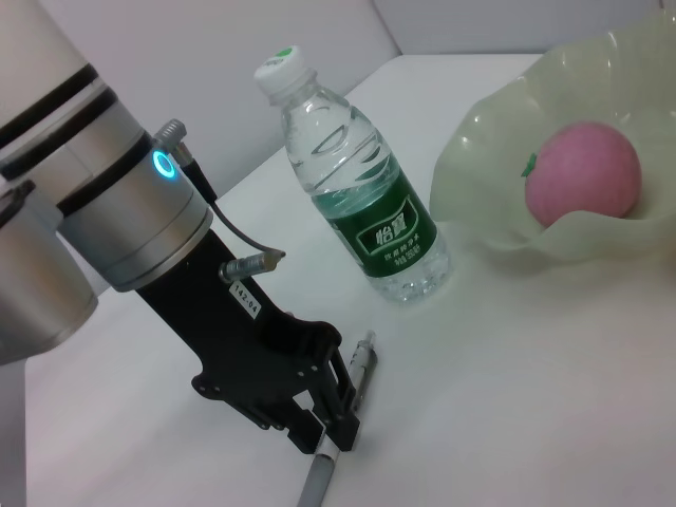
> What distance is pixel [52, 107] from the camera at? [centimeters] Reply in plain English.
23.6 cm.
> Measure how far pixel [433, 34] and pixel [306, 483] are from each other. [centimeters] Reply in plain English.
Around 56.4 cm, point to point.
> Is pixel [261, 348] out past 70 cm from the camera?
Nope
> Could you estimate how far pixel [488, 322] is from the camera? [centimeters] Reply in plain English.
It's 38.0 cm away.
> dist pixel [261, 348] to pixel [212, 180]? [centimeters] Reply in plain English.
55.3 cm or so.
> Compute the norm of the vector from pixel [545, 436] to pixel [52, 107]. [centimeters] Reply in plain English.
Just about 25.4 cm.
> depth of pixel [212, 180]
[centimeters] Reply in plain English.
That's 81.7 cm.
